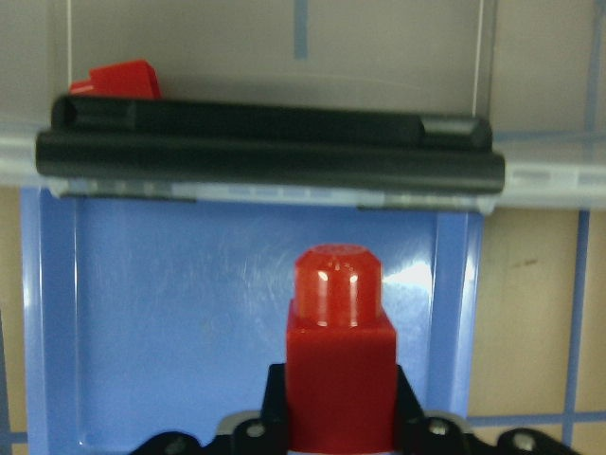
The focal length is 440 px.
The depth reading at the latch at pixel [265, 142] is 169 millimetres.
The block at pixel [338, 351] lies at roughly 128 millimetres from the camera.
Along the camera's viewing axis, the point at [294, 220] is 348 millimetres out.
